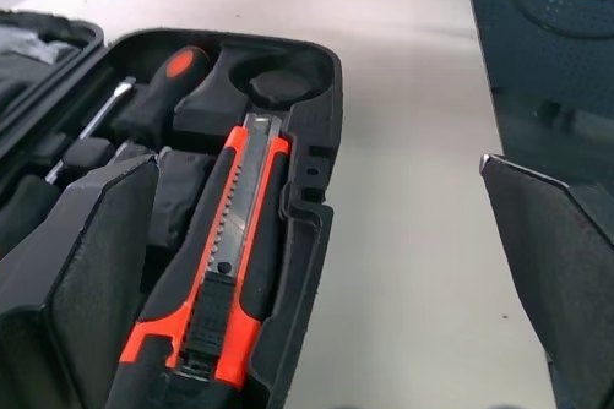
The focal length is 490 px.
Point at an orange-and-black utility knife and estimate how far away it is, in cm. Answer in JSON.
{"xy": [183, 360], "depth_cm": 14.9}
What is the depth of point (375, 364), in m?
0.163
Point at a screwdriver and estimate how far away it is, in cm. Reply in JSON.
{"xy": [142, 124], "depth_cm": 23.4}
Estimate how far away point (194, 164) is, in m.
0.212
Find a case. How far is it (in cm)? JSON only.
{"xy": [22, 360], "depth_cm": 5.8}
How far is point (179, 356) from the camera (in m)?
0.149
